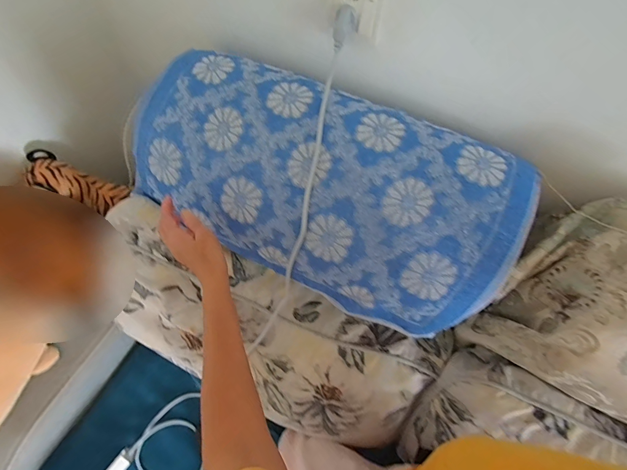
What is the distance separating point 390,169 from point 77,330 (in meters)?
0.821

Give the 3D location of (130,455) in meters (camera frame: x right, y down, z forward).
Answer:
(-0.434, 0.525, 0.712)

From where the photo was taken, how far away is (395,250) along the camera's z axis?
0.450 metres

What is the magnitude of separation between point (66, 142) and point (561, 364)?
1.135 metres

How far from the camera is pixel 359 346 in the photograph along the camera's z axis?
608 millimetres

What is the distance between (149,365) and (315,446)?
19.31 inches

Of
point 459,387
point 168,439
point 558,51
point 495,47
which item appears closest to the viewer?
point 558,51

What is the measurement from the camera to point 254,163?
0.478m

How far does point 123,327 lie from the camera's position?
716mm

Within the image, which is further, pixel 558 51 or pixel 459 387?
pixel 459 387

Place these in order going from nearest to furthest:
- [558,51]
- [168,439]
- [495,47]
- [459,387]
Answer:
[558,51] < [495,47] < [459,387] < [168,439]

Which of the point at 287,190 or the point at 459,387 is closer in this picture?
the point at 287,190

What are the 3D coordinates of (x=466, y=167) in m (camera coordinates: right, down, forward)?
(0.231, -0.102, 0.452)

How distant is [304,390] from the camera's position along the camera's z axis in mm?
619

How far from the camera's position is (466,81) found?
521 millimetres

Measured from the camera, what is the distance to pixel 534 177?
1.542ft

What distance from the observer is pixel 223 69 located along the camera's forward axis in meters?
0.525

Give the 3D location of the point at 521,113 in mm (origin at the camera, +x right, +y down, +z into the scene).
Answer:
(361, -212, 520)

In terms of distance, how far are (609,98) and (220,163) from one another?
59.4 centimetres

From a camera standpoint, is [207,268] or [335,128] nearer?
[207,268]

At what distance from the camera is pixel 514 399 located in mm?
530

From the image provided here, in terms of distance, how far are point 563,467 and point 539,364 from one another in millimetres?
308

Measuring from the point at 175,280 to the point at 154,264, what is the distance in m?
0.052
